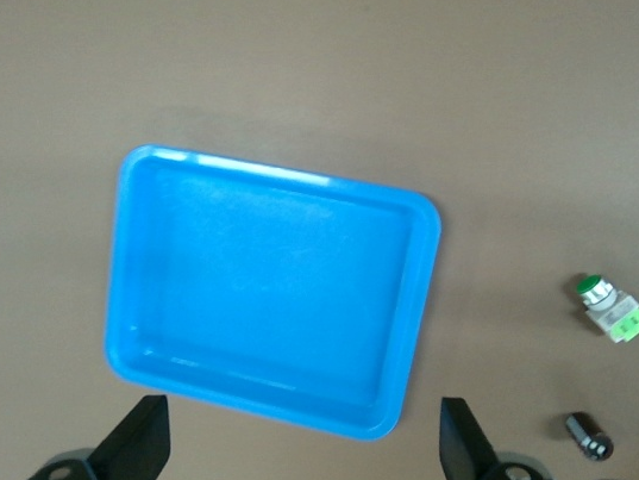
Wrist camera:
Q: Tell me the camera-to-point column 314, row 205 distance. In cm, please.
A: 48.3
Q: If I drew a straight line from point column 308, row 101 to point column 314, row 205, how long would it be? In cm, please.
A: 10.5
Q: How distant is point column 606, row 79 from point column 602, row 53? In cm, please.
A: 2.4
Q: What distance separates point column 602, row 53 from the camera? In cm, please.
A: 41.9
